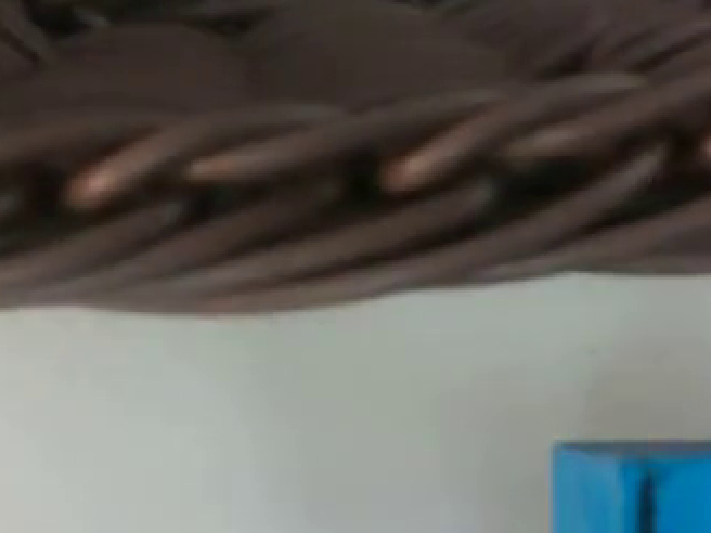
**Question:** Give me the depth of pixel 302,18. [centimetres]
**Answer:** ~14.5cm

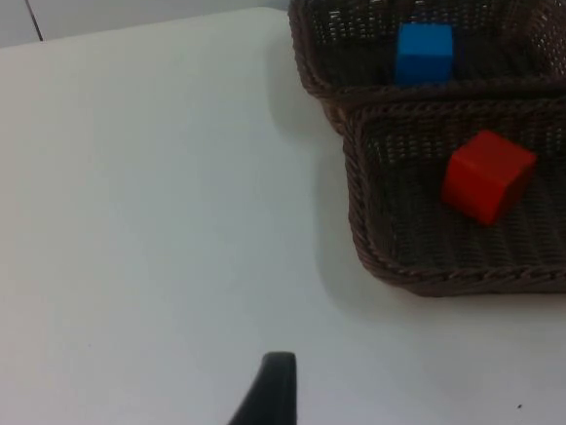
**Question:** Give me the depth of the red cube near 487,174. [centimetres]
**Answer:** ~46.2cm

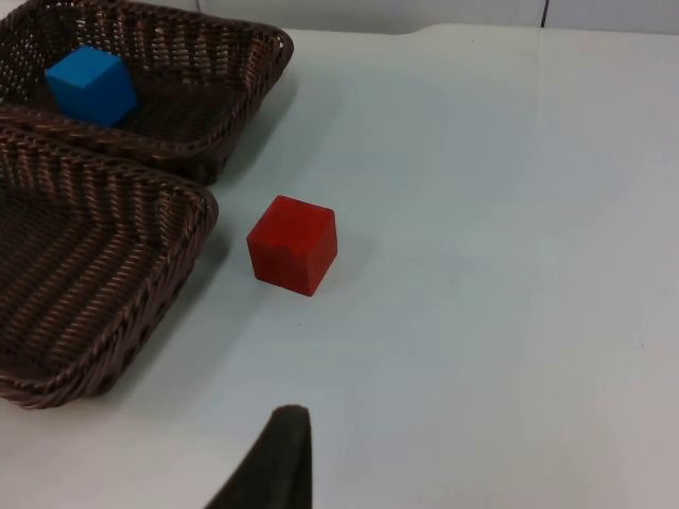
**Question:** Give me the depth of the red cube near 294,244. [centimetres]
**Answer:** ~45.9cm

